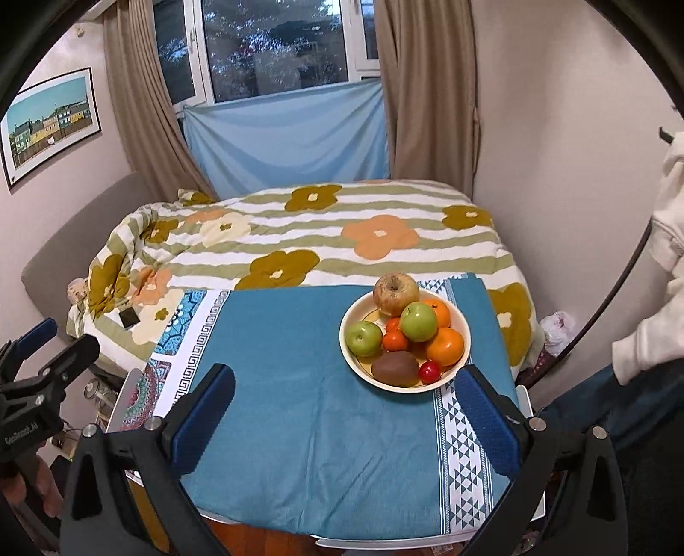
The spot at (x=156, y=280) sits 93.2 cm from the camera.
The depth at the spot at (x=145, y=405) is 33.8 cm.
The distance between the lens and the spot at (x=488, y=441) is 7.7 cm.
Measured from the camera, the spot at (x=519, y=241) is 94.4 cm away.
